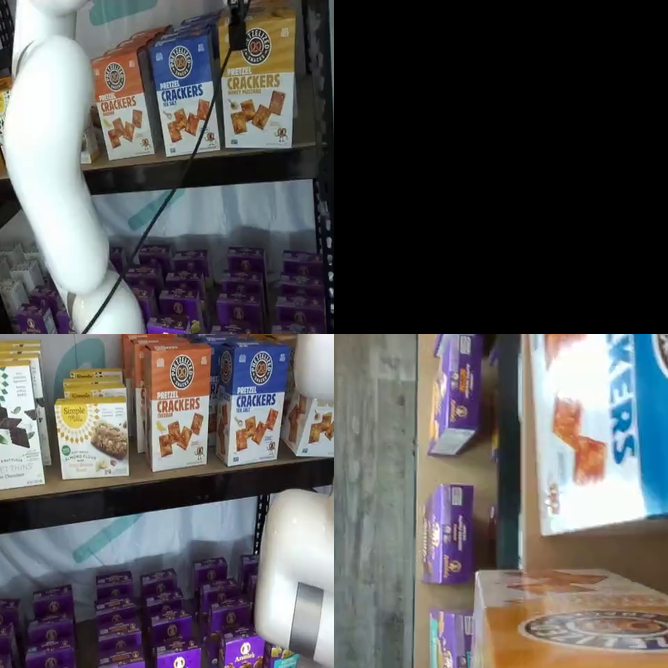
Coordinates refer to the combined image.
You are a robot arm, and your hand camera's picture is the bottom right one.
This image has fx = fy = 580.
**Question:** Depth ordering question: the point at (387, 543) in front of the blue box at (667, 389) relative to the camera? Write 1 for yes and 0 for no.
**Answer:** 0

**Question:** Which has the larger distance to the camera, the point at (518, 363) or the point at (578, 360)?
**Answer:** The point at (518, 363)

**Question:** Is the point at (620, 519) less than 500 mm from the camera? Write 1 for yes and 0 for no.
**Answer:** 1

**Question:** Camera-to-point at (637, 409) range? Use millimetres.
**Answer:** 239 mm

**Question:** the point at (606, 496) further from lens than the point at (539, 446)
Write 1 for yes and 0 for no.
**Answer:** 0

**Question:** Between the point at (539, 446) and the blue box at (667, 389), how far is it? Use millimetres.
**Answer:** 147 mm

